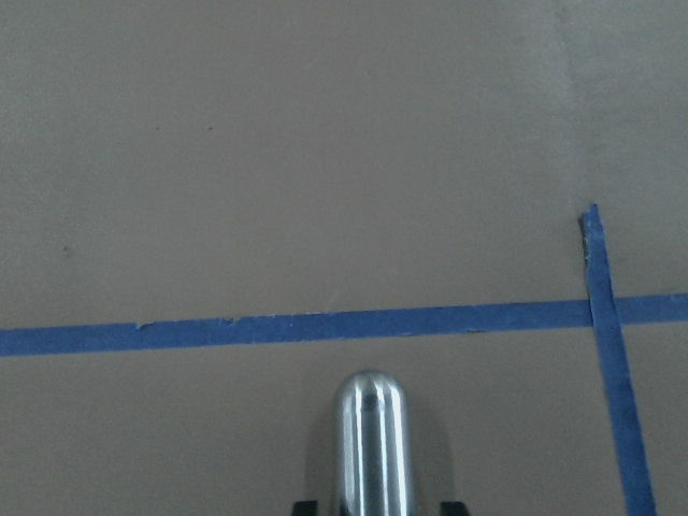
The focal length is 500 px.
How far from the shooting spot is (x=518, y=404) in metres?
0.174

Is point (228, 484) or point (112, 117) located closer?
point (228, 484)

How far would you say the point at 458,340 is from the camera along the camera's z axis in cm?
18.0

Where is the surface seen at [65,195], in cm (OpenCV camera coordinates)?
(-10.9, -2.6, 19.5)

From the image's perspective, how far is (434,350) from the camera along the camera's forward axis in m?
0.179

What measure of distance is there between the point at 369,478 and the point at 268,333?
60mm

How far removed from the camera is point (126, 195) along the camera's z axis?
0.639ft

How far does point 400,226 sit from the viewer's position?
0.191 m

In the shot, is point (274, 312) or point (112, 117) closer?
point (274, 312)

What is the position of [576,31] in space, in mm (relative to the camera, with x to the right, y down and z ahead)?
(100, -98, 214)

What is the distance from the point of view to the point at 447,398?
17.4 cm

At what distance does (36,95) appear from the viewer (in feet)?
0.679

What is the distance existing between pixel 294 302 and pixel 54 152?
115mm

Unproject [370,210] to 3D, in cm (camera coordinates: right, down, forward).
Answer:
(1.0, -2.0, 19.3)

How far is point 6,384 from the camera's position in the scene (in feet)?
0.578

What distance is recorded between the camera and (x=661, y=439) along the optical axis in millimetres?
171

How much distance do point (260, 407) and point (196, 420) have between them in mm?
23

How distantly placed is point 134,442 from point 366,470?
8.0 centimetres

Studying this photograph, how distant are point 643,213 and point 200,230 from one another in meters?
0.170

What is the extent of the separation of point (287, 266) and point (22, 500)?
0.119 meters

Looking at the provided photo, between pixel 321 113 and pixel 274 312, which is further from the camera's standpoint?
pixel 321 113
